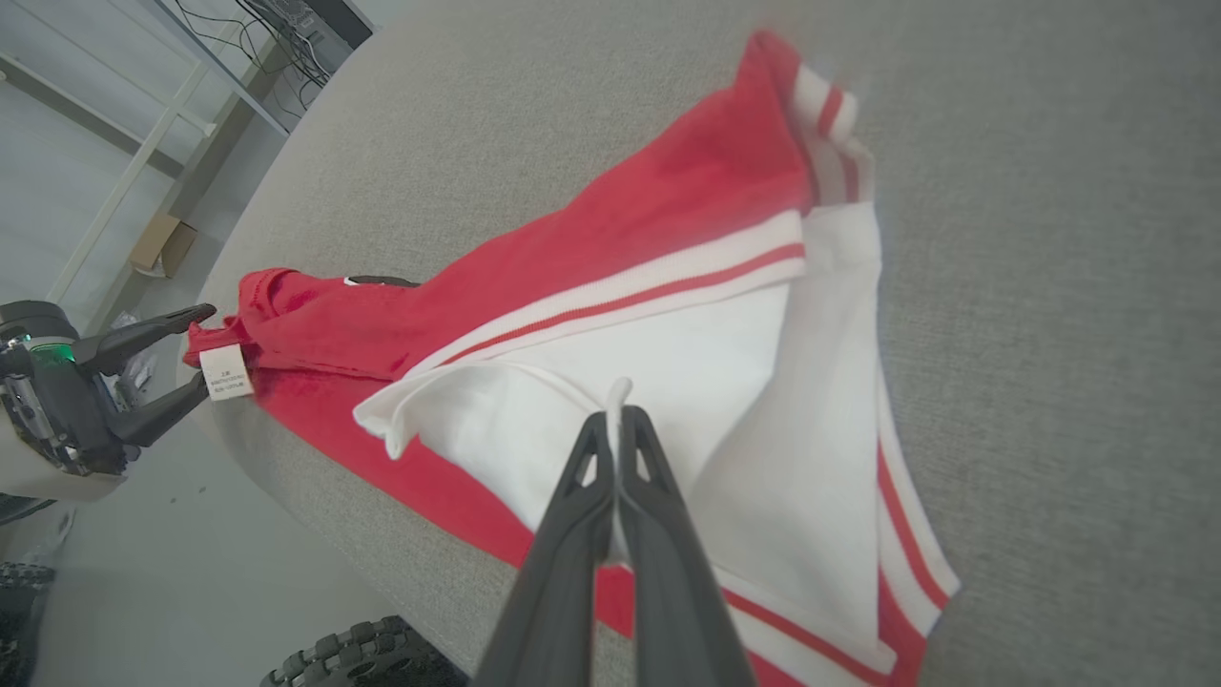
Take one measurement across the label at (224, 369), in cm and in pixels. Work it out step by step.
Actual size ≈ 3.1 cm
Endpoints: (218, 349), (232, 397)
Size in pixels = √((232 − 218)² + (397 − 349)²) = 50 px
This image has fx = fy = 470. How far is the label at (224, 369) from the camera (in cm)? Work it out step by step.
Distance = focal length × actual size ÷ size in pixels = 470 × 3.1 ÷ 50 = 29.1 cm
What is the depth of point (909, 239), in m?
0.14
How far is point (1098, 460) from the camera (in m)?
0.10
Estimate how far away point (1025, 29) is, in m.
0.14
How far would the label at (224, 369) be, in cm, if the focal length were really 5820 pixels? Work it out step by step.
Distance = focal length × actual size ÷ size in pixels = 5820 × 3.1 ÷ 50 = 360.8 cm
